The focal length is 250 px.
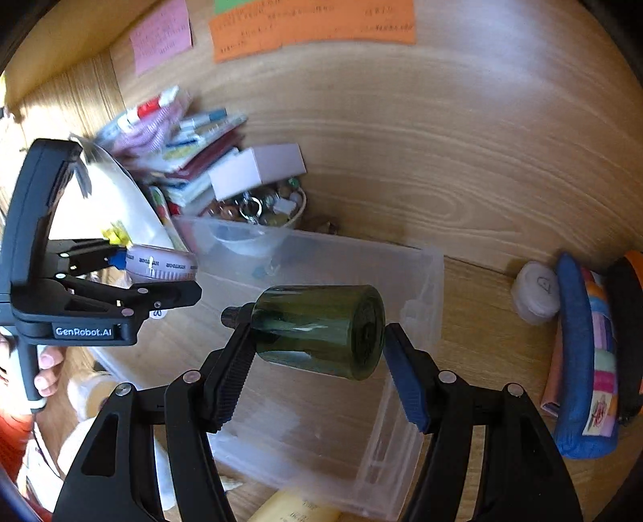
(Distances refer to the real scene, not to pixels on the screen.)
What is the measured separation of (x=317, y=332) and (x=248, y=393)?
0.13m

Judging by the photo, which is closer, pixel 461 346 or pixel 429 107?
pixel 429 107

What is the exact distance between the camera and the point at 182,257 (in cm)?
15.9

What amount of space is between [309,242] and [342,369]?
4.57 inches

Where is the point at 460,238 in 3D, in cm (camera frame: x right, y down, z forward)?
(15.2, -3.1, 23.2)

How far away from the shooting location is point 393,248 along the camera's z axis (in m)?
0.17

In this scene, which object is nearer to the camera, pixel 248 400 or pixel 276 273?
pixel 248 400

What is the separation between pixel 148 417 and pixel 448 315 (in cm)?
23.4

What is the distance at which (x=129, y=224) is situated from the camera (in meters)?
0.29

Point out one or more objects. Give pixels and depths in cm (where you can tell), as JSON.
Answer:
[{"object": "jar", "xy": [160, 266], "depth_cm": 14.5}, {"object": "dark green spray bottle", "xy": [321, 329], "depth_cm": 9.3}, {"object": "blue pouch", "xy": [582, 361]}]

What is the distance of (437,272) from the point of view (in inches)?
5.79

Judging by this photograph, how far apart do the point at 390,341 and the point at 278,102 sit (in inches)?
9.44

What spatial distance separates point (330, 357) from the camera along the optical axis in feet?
0.30

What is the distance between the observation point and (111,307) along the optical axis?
96 millimetres

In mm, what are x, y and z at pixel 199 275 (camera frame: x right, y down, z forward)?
(-140, 10, 274)

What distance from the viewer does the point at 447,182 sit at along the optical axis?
200 mm

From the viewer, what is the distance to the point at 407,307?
0.656 feet

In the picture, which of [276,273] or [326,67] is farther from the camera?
[276,273]
